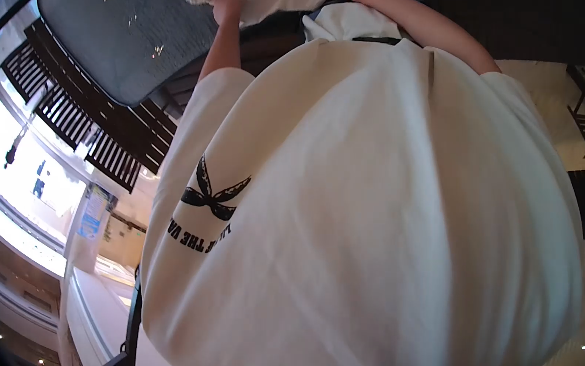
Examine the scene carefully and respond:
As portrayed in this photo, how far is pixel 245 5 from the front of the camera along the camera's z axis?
0.383 m

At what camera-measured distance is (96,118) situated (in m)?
1.350

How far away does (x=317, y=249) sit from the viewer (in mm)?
104

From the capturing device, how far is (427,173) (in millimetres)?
98

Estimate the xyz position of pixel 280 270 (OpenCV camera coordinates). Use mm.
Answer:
(-6, 43, 106)

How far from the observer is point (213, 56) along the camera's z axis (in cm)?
28.9

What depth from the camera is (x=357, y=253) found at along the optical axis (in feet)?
0.324

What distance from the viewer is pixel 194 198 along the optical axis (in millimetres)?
141

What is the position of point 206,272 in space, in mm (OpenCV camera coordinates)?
(-50, 52, 117)

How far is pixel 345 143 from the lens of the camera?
0.393 ft

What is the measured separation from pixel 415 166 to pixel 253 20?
1.669ft

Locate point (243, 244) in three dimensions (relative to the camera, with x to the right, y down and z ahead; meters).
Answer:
(-0.026, 0.033, 0.116)

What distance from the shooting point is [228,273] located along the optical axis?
11.2 centimetres

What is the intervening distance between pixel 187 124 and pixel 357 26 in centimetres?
25.9
